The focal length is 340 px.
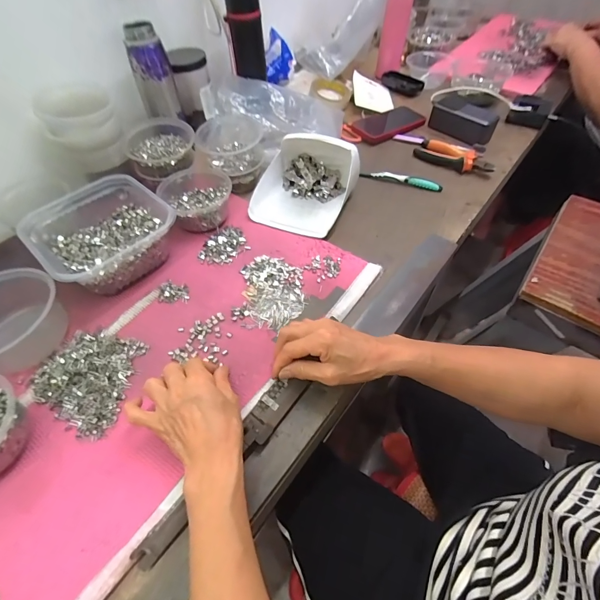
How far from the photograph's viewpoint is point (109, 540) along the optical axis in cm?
31.5

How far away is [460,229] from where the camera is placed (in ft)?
1.835

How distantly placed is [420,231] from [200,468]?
0.464 meters

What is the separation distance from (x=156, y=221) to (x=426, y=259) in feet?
1.345

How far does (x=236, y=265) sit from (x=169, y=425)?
0.257 m

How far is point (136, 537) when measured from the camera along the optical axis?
0.315m

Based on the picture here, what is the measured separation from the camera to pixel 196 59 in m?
0.662

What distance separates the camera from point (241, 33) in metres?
0.663

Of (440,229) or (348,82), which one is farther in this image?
(348,82)

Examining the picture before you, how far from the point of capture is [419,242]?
1.779ft

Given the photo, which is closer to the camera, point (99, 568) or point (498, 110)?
point (99, 568)

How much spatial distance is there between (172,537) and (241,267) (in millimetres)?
334

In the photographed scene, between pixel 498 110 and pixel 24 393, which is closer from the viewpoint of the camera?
pixel 24 393

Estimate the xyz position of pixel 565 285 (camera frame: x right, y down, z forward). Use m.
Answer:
(0.415, -0.023, 0.528)

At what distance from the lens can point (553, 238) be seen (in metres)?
0.590

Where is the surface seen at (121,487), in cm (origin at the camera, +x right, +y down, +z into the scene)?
(-18.0, 18.9, 34.2)

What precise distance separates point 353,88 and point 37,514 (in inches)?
38.41

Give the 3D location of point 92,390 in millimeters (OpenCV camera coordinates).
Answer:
(-242, 105, 394)

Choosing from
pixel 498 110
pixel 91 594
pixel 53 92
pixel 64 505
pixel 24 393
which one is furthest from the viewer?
pixel 498 110

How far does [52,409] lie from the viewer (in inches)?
15.31

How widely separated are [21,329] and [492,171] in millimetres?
799

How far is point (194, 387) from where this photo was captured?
0.327 meters

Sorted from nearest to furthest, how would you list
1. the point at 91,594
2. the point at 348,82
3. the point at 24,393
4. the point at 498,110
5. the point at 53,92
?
the point at 91,594 → the point at 24,393 → the point at 53,92 → the point at 498,110 → the point at 348,82
